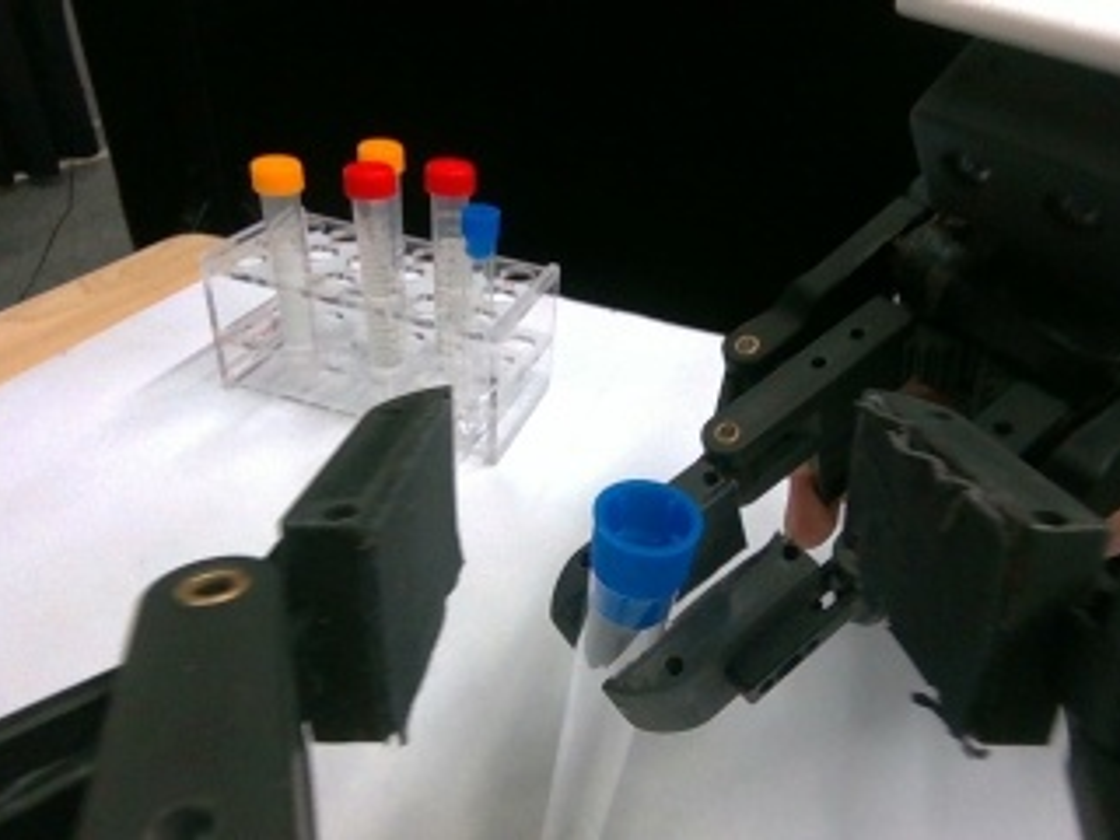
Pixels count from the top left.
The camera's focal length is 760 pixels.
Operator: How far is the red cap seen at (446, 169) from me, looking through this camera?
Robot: 33.3 cm
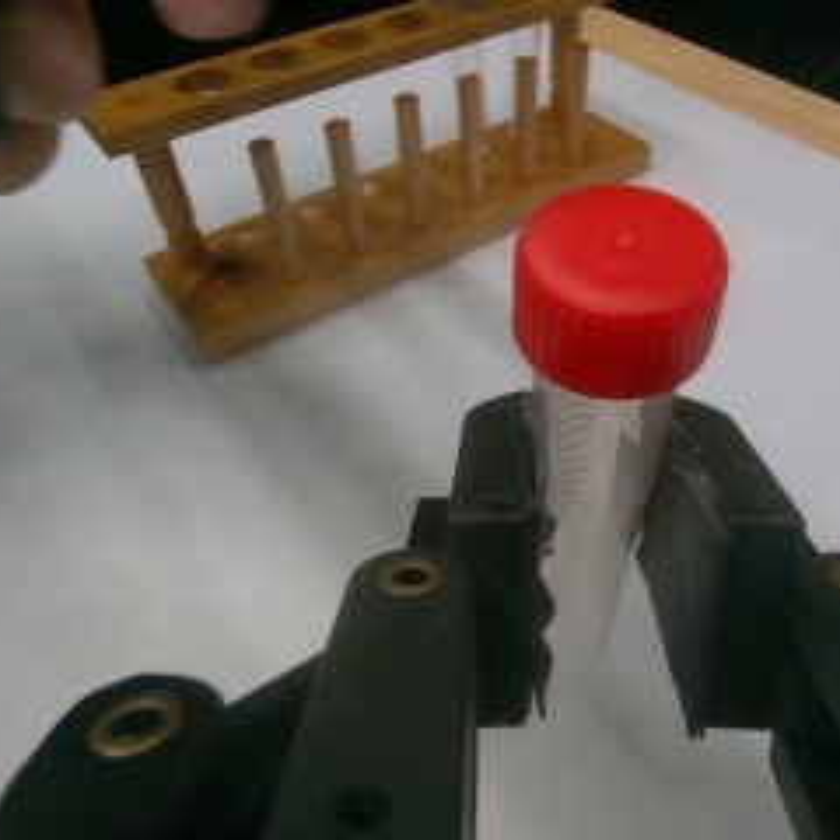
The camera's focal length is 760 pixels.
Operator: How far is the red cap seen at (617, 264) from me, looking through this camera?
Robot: 5.9 cm
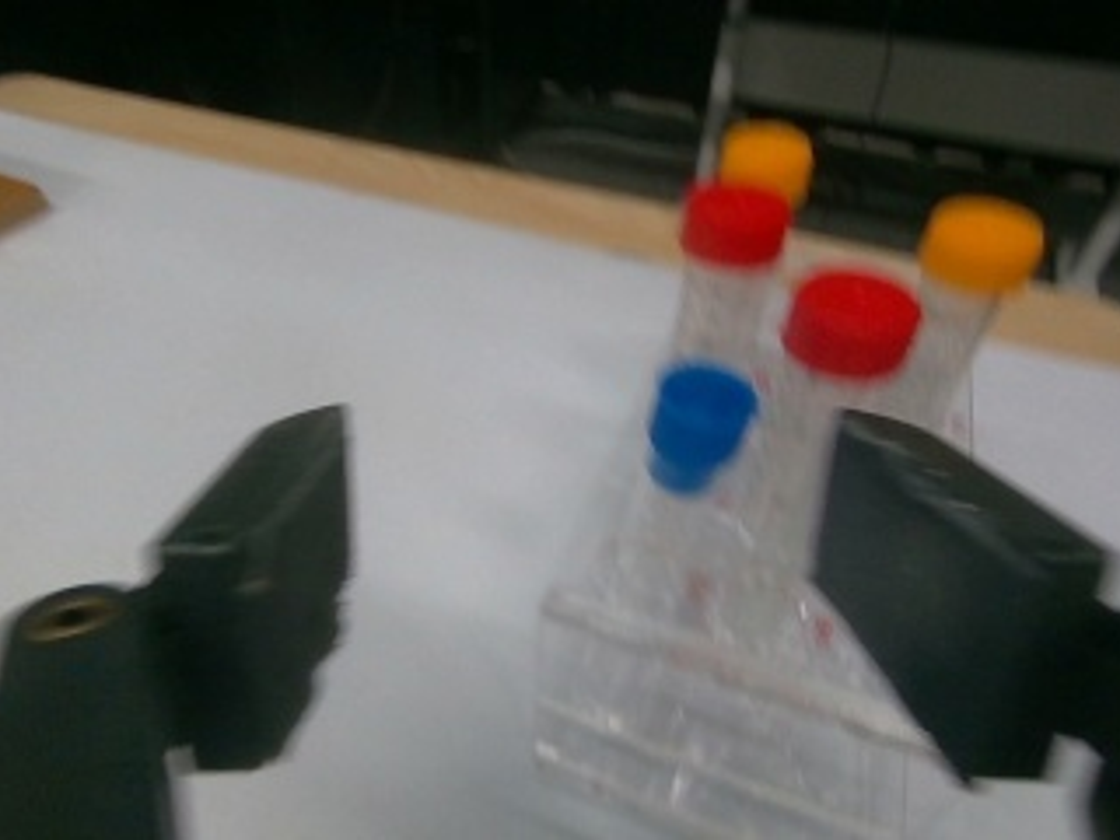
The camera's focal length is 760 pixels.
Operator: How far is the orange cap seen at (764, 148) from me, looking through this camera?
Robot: 18.4 cm
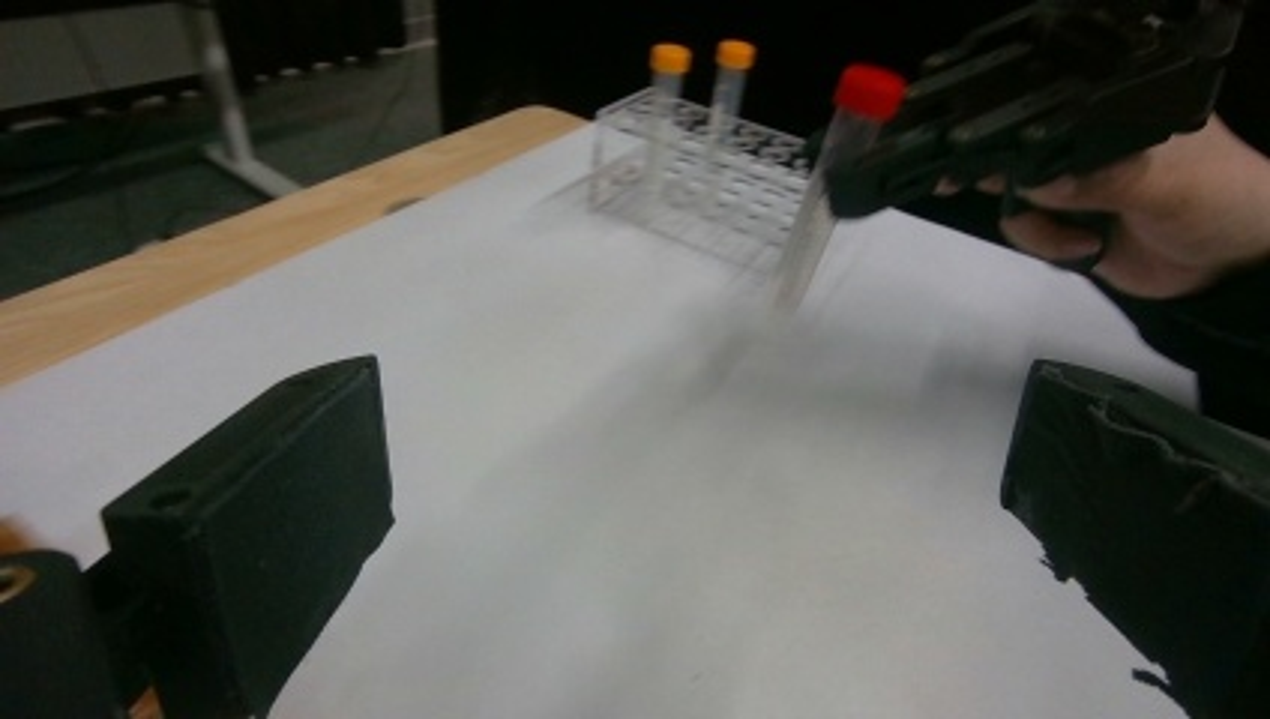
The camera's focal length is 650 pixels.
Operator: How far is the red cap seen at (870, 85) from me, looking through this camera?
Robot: 21.9 cm
